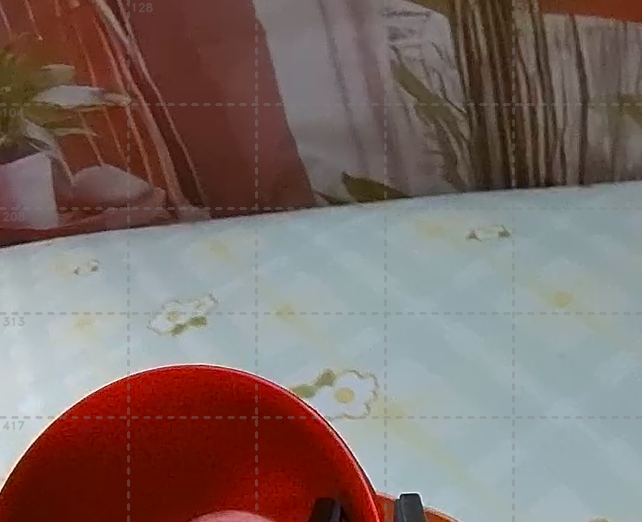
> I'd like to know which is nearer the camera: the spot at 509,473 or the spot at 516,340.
spot at 509,473
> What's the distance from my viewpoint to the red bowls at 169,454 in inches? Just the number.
6.8
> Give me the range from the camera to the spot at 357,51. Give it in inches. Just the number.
19.1
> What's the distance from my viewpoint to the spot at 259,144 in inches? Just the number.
22.3
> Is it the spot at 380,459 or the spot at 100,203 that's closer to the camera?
spot at 380,459
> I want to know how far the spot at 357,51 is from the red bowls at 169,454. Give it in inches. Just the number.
15.2
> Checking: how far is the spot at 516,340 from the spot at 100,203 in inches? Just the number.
18.7
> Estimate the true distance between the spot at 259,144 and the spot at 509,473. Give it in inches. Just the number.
15.2
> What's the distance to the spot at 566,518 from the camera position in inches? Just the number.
9.1
